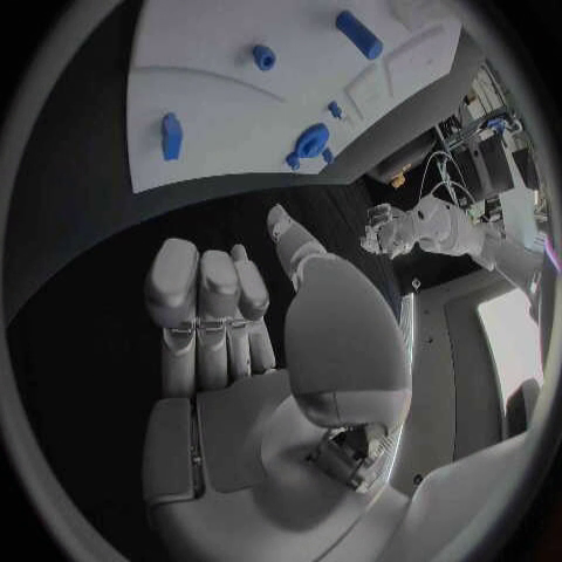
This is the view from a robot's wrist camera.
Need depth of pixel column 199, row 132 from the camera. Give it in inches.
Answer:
4.6 inches
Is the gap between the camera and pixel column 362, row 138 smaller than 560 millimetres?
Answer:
yep
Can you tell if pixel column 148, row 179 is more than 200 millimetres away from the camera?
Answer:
nope
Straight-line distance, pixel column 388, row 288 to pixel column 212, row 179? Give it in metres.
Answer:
2.293 metres
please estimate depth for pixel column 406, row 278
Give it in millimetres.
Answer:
2157 millimetres
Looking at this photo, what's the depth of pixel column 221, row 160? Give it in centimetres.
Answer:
17.0 centimetres
